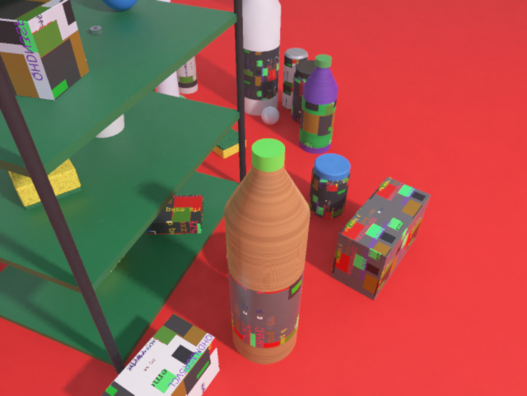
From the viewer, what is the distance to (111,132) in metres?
0.662

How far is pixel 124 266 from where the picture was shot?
680 mm

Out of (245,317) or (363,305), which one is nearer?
(245,317)

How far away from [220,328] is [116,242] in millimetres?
200

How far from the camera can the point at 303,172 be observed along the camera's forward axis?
0.873 meters

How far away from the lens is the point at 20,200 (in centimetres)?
55.7

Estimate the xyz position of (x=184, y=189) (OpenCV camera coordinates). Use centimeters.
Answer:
(-14.7, -1.6, 81.7)

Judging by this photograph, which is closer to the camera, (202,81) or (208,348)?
(208,348)

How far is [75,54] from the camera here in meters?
0.453

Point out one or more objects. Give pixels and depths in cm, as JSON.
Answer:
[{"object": "box", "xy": [379, 237], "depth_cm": 60.9}]

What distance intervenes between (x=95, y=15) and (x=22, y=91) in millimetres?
227

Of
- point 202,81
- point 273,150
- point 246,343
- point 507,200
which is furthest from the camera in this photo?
point 202,81

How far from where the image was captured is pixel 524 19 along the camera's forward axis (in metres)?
1.514

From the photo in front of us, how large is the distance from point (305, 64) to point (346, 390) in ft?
2.153

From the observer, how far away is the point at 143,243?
715 millimetres

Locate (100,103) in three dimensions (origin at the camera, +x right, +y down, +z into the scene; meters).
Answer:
(-0.160, -0.092, 0.431)

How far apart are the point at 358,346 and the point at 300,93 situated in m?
0.554

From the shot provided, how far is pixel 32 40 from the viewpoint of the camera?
39.4cm
